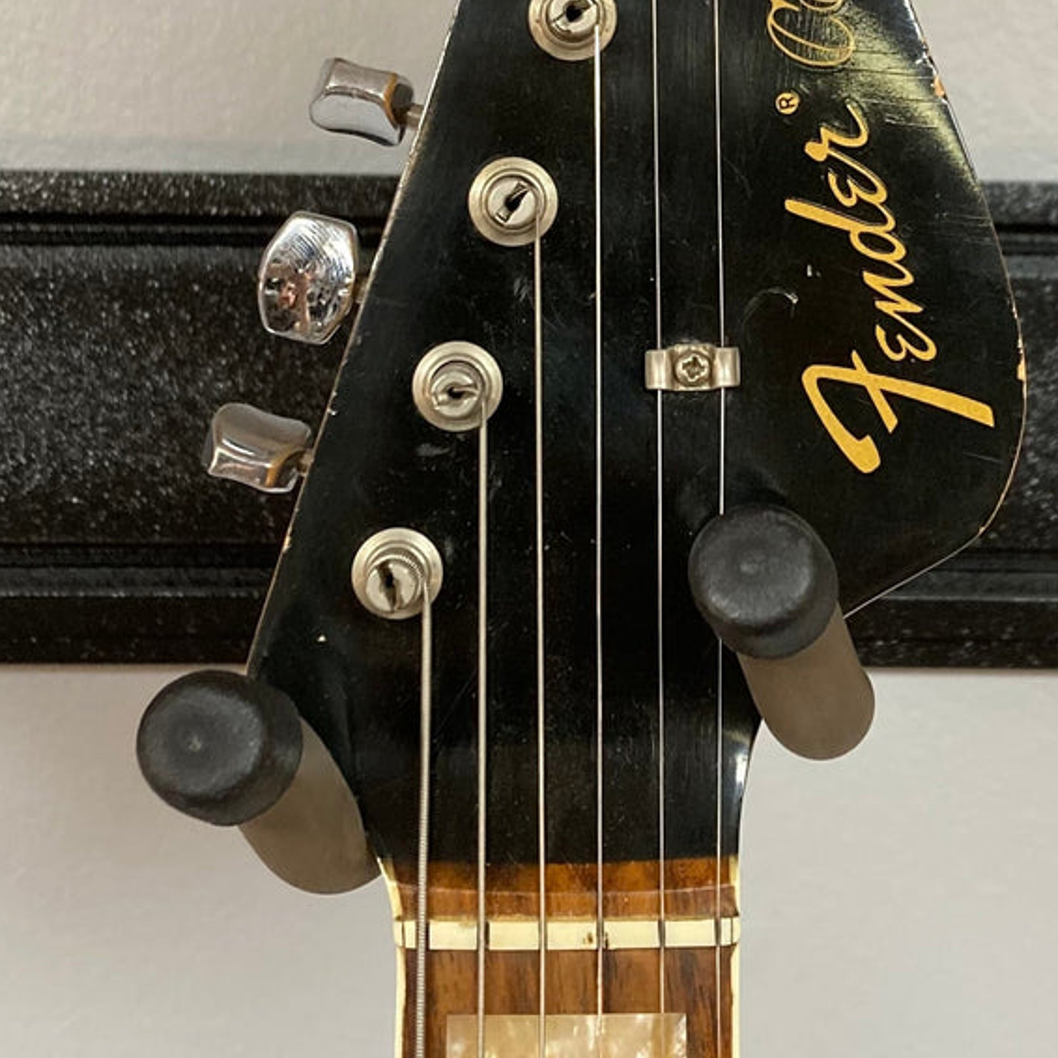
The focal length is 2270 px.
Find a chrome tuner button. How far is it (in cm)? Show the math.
Pixel: (309, 279)
Edge pixels: (292, 341), (320, 214)
Span in the image = √((320 − 292)² + (341 − 214)²) = 130 px
True span ≈ 1.5 cm
Distance = focal length × true span ÷ span in the image = 2270 × 1.5 ÷ 130 = 26.2 cm
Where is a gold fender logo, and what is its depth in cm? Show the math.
Pixel: (888, 303)
Edge pixels: (843, 105), (881, 464)
Span in the image = √((881 − 843)² + (464 − 105)²) = 361 px
True span ≈ 4.4 cm
Distance = focal length × true span ÷ span in the image = 2270 × 4.4 ÷ 361 = 27.7 cm
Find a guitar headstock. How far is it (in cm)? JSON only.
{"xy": [660, 169], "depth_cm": 28.2}
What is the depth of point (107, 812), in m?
0.37
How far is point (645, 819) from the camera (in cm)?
28.6
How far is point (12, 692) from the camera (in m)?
0.36
